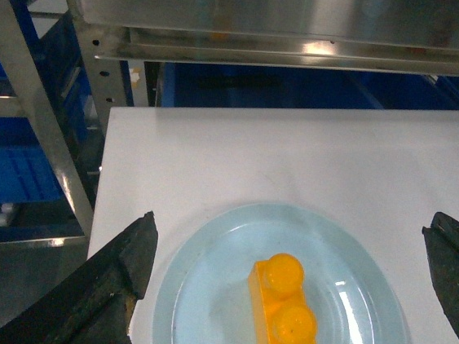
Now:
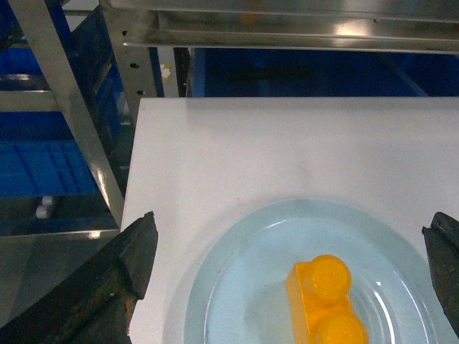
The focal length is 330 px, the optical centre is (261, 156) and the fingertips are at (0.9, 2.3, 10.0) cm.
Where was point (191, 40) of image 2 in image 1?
[162, 54]
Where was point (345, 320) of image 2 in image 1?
[297, 310]
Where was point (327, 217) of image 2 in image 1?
[287, 220]
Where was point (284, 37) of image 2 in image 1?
[252, 54]
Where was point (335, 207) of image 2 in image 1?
[294, 211]
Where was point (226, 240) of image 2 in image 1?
[193, 243]
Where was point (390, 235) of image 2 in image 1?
[342, 236]
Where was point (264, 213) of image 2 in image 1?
[229, 217]
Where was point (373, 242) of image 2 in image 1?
[327, 242]
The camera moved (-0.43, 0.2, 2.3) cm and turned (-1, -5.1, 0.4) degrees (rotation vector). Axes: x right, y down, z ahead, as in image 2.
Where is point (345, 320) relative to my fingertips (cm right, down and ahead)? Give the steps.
In image 1: (297, 310)
Lens distortion: small
Corrected for the turn = (297, 310) rotated by (1, 5.1, -0.4) degrees = (328, 305)
Shift in x = 328 - 345 = -17 px
Pixels from centre = 328 - 261 = 67 px
Depth = (focal length * move right - pixels from centre * move ahead) / shift = (330 * (-0.43) - 67 * 2.3) / (-17) = (-141.9 - 154.1) / (-17) = -296 / (-17) = 17.4 cm
Right of the camera ~ 4.5 cm
Down from the camera ~ 8.8 cm
From the fingertips = (right, down, depth) - fingertips = (4.5, 8.8, 17.4) - (0.9, 2.3, 10.0) = (3.6, 6.5, 7.4) cm
Would the fingertips close on that exact spot? no
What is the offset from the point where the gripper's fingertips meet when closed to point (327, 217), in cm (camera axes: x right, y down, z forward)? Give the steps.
In image 1: (287, 220)
Lens distortion: small
Corrected for the turn = (287, 220) rotated by (1, 5.1, -0.4) degrees = (317, 214)
Shift in x = 317 - 327 = -10 px
Pixels from centre = 317 - 261 = 56 px
Depth = (focal length * move right - pixels from centre * move ahead) / shift = (330 * (-0.43) - 56 * 2.3) / (-10) = (-141.9 - 128.8) / (-10) = -270.7 / (-10) = 27.1 cm
Right of the camera = (x - centre x) * depth / focal length = (327 - 261) * 27.1 / 330 = 5.4 cm
Down from the camera = (y - centre y) * depth / focal length = (217 - 156) * 27.1 / 330 = 5.0 cm
From the fingertips = (right, down, depth) - fingertips = (5.4, 5.0, 27.1) - (0.9, 2.3, 10.0) = (4.5, 2.7, 17.1) cm
Would the fingertips close on that exact spot? no
